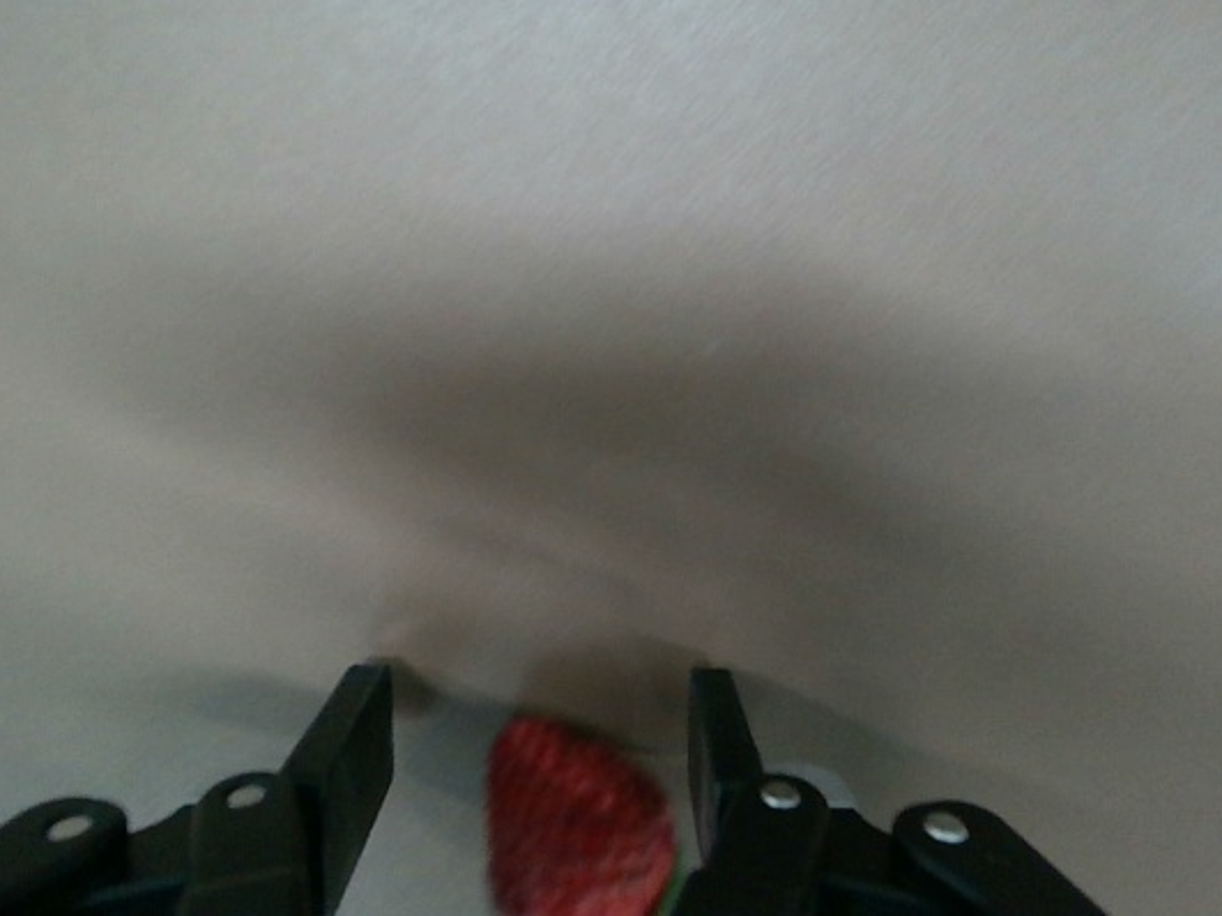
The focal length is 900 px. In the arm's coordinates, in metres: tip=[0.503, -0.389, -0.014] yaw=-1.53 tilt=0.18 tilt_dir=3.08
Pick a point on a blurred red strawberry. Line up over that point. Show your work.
Blurred red strawberry: at (576, 829)
Spot straight below the gripper: (538, 713)
Gap right in the image ~ 0.008 m
Gap up in the image ~ -0.004 m
Image right, in the arm's axes = (cos(yaw), sin(yaw)) = (cos(-1.53), sin(-1.53)) = (0.041, -0.999)
Image up, in the arm's axes = (-sin(yaw), cos(yaw)) = (0.999, 0.041)
Move = gap right * image right + gap up * image up = 0.008 * (0.041, -0.999) + (-0.004) * (0.999, 0.041) = (-0.004, -0.008) m
Goal = tip + move = (0.503, -0.389) + (-0.004, -0.008) = (0.499, -0.397) m
Distance to move = sqrt((-0.004)**2 + (-0.008)**2) = 0.009 m
Lined up already (within 0.02 m)? 0.009 < 0.02, so yes
